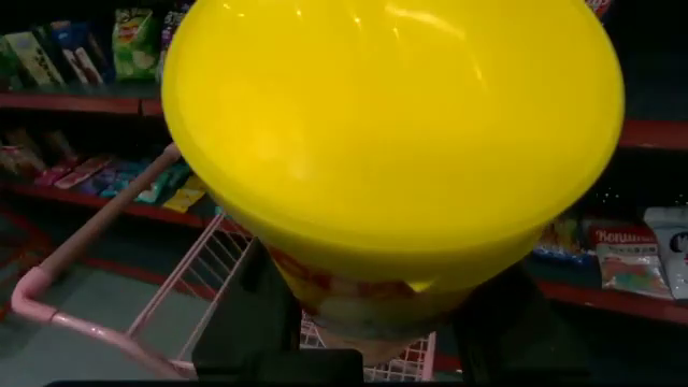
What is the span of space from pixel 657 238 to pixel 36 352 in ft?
6.886

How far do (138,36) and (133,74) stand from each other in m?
0.104

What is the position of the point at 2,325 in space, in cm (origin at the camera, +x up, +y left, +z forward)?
(-55.2, 148.1, 149.8)

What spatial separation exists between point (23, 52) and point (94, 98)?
0.982 feet

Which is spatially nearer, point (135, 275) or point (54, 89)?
point (54, 89)

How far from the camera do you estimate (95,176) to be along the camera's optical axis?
129.3 cm

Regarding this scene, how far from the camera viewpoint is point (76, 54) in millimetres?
949

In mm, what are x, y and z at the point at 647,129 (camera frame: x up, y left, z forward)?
(100, -446, 513)

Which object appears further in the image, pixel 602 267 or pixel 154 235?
pixel 154 235

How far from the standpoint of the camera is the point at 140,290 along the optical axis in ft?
4.987

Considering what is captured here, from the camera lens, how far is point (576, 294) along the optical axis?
2.530 ft

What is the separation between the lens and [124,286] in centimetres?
155.2

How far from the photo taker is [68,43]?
93.7cm

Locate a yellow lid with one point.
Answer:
[392, 128]

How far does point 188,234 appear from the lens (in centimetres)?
156.2

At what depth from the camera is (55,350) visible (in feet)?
4.513

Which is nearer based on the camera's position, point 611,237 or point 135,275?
point 611,237

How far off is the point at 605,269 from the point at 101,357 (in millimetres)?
1672
